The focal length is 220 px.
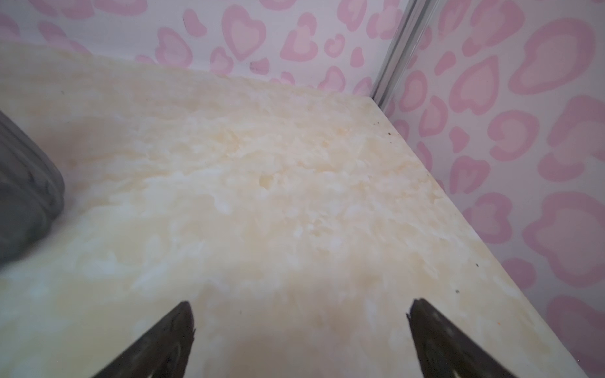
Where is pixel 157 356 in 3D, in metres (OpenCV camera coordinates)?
(-0.047, 0.051, 0.071)

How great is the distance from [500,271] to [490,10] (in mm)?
321

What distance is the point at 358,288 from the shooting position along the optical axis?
18.1 cm

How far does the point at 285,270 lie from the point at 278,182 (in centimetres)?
9.4

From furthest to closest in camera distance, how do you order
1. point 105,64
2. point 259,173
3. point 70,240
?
point 105,64 → point 259,173 → point 70,240

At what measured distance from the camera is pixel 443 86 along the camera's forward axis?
0.37 m

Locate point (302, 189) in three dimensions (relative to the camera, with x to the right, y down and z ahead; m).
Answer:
(0.000, 0.000, 0.241)

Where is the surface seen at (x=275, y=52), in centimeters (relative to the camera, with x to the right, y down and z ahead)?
(-4.9, -23.7, 40.7)

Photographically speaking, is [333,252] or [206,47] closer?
[333,252]

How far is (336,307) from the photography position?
0.17 meters

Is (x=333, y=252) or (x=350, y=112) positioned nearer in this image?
(x=333, y=252)

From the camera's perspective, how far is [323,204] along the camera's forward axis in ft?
0.77

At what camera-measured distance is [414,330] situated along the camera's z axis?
0.09 meters

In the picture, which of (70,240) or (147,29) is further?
(147,29)

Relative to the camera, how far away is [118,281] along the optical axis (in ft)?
0.48

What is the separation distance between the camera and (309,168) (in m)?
0.27

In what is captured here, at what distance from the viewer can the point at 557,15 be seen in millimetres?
241

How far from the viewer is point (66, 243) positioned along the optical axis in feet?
0.50

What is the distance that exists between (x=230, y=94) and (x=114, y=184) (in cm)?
20.6

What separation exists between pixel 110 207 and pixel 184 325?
14.6 centimetres

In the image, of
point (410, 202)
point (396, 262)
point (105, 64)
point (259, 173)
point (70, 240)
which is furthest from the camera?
point (105, 64)

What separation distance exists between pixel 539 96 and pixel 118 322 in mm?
438

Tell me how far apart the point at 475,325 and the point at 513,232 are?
0.16m
